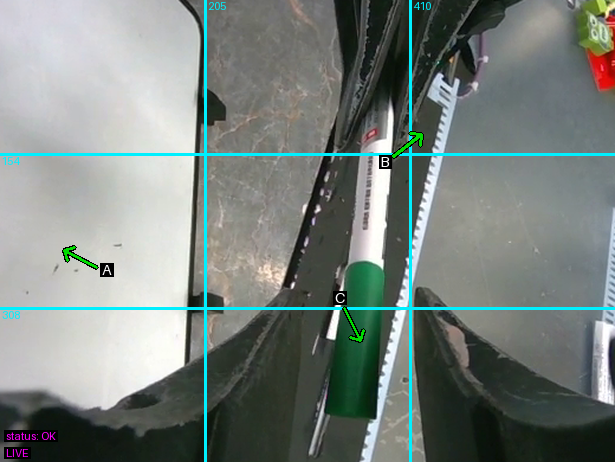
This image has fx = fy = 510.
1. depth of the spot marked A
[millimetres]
270 millimetres
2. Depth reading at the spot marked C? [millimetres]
124 millimetres
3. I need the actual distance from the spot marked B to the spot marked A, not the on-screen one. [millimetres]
387 millimetres
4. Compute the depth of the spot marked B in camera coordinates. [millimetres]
546 millimetres
